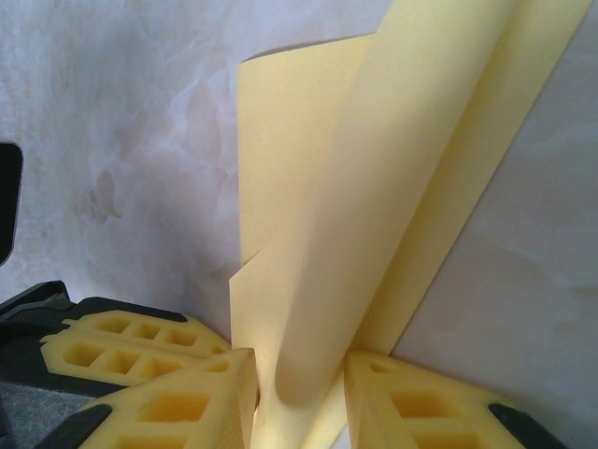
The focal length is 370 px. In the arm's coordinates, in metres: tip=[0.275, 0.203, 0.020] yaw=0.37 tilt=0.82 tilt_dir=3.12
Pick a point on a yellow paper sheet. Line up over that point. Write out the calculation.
Yellow paper sheet: at (260, 312)
Spot straight below the gripper: (301, 367)
Offset right in the picture ≈ -0.022 m
Offset up in the picture ≈ 0.007 m
Picture right, in the arm's axes = (cos(yaw), sin(yaw)) = (cos(0.37), sin(0.37)) = (0.932, 0.362)
Picture up, in the arm's axes = (-sin(yaw), cos(yaw)) = (-0.362, 0.932)
Move = offset right × picture right + offset up × picture up = -0.022 × (0.932, 0.362) + 0.007 × (-0.362, 0.932) = (-0.023, -0.001) m
New position = tip + move = (0.275, 0.203) + (-0.023, -0.001) = (0.252, 0.202) m
Distance to move = √((-0.023)² + (-0.001)²) = 0.023 m
Lined up before the move (within 0.02 m)? 0.023 ≥ 0.02, so no
